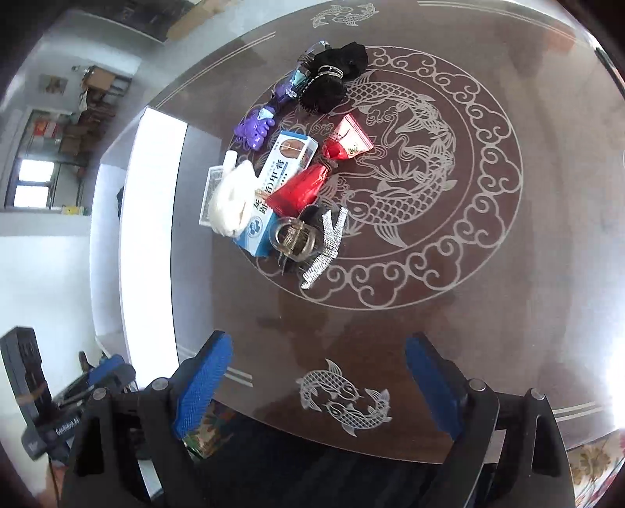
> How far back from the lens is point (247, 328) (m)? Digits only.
0.297
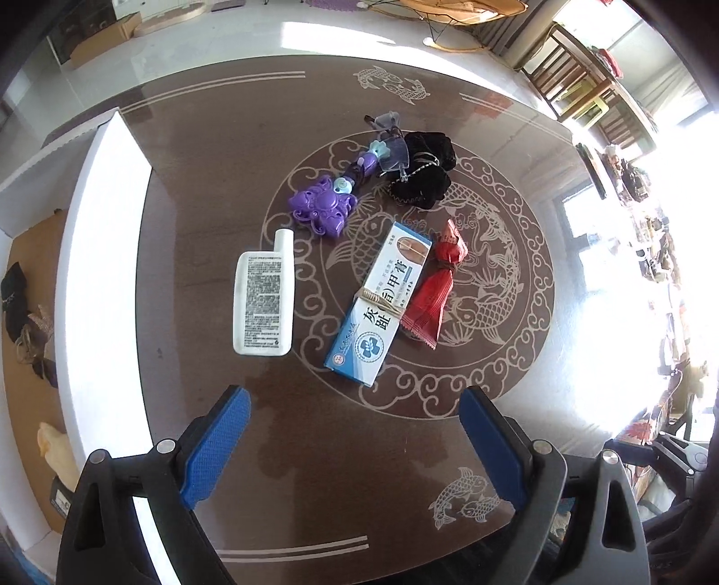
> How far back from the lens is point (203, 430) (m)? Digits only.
0.078
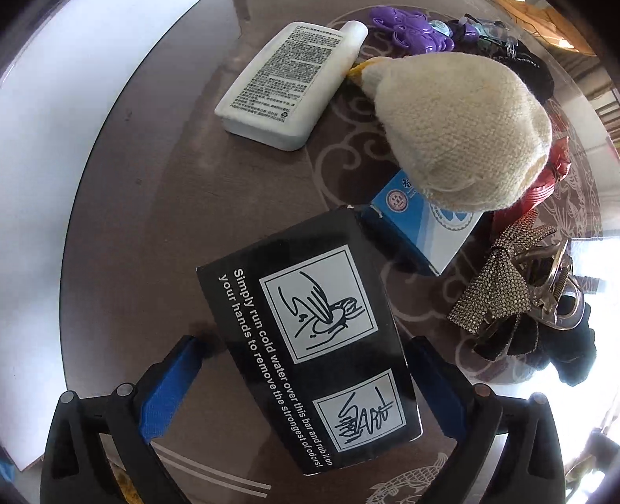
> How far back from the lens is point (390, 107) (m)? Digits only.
0.060
